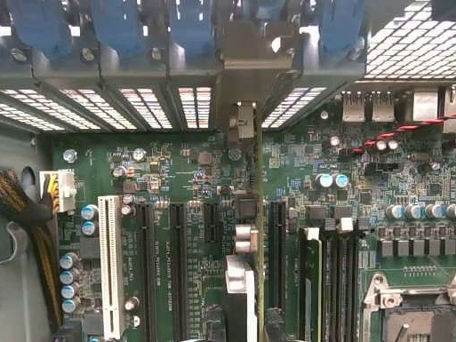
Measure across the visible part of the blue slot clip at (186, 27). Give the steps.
True size: about 1.1 cm
Edge pixels: (170, 28), (212, 26)
Apparent size = sqrt((212 - 170)^2 + (28 - 26)^2) = 42 px
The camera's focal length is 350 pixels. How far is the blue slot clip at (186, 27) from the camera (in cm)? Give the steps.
Depth = focal length * true size / apparent size = 350 * 1.1 / 42 = 9.2 cm
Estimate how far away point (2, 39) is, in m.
0.100
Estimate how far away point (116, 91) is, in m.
0.122
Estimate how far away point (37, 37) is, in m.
0.093
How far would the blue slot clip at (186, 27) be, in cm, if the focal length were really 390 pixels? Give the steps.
Depth = focal length * true size / apparent size = 390 * 1.1 / 42 = 10.2 cm
